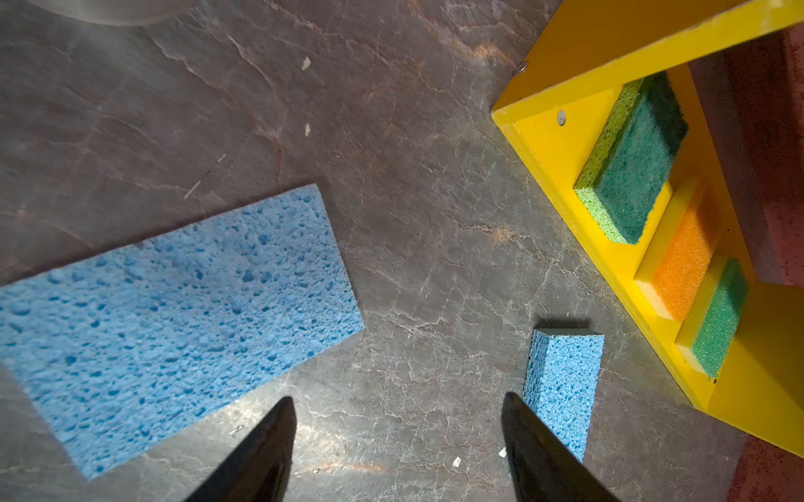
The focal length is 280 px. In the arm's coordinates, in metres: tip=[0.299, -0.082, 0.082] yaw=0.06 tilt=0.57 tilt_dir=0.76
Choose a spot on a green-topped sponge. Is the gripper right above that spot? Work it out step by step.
Green-topped sponge: pixel (626, 170)
Going straight down, the gripper lands at: (345, 341)
Gap right in the picture ≈ 0.209 m
Gap up in the picture ≈ 0.092 m
Picture right, in the arm's axes = (cos(yaw), sin(yaw)) = (cos(0.06), sin(0.06)) = (0.998, 0.060)
Picture up, in the arm's axes = (-sin(yaw), cos(yaw)) = (-0.060, 0.998)
Move = gap right × picture right + gap up × picture up = 0.209 × (0.998, 0.060) + 0.092 × (-0.060, 0.998) = (0.203, 0.104) m
Goal = tip + move = (0.299, -0.082) + (0.203, 0.104) = (0.502, 0.022) m
Length of the move = √(0.203² + 0.104²) = 0.228 m
Lined up (within 0.02 m)? 0.228 ≥ 0.02, so no
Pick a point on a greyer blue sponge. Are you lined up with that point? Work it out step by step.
Greyer blue sponge: pixel (143, 333)
Going straight down, the gripper lands at: (345, 341)
Gap right in the picture ≈ -0.080 m
Gap up in the picture ≈ 0.018 m
Picture right, in the arm's axes = (cos(yaw), sin(yaw)) = (cos(0.06), sin(0.06)) = (0.998, 0.060)
Picture up, in the arm's axes = (-sin(yaw), cos(yaw)) = (-0.060, 0.998)
Move = gap right × picture right + gap up × picture up = -0.080 × (0.998, 0.060) + 0.018 × (-0.060, 0.998) = (-0.081, 0.013) m
Goal = tip + move = (0.299, -0.082) + (-0.081, 0.013) = (0.218, -0.069) m
Length of the move = √((-0.081)² + 0.013²) = 0.082 m
Lined up (within 0.02 m)? 0.082 ≥ 0.02, so no
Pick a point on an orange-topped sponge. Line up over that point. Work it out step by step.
Orange-topped sponge: pixel (668, 277)
Going straight down, the gripper lands at: (345, 341)
Gap right in the picture ≈ 0.295 m
Gap up in the picture ≈ 0.006 m
Picture right, in the arm's axes = (cos(yaw), sin(yaw)) = (cos(0.06), sin(0.06)) = (0.998, 0.060)
Picture up, in the arm's axes = (-sin(yaw), cos(yaw)) = (-0.060, 0.998)
Move = gap right × picture right + gap up × picture up = 0.295 × (0.998, 0.060) + 0.006 × (-0.060, 0.998) = (0.294, 0.024) m
Goal = tip + move = (0.299, -0.082) + (0.294, 0.024) = (0.593, -0.058) m
Length of the move = √(0.294² + 0.024²) = 0.295 m
Lined up before the move (within 0.02 m)? 0.295 ≥ 0.02, so no
